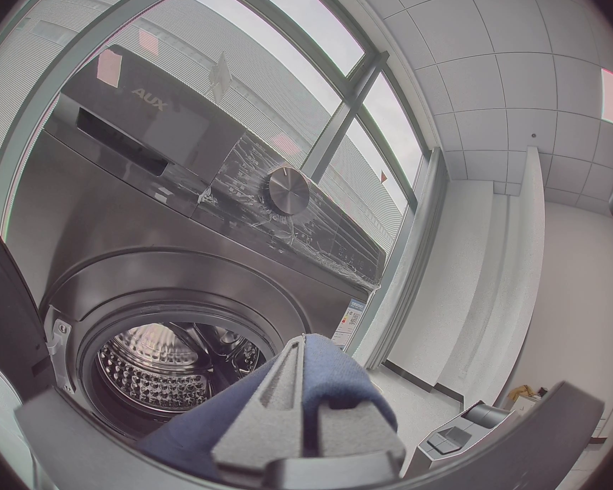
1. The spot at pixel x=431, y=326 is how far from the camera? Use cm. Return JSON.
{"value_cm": 184.3}
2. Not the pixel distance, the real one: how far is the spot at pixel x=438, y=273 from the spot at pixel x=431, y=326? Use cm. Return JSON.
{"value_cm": 65.2}
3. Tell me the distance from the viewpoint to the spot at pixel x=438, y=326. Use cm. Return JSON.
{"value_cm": 179.3}
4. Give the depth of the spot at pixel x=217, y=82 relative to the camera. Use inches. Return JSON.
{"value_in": 27.3}
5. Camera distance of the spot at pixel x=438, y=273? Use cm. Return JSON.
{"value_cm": 200.3}
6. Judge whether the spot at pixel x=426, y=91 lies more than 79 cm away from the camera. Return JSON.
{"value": true}
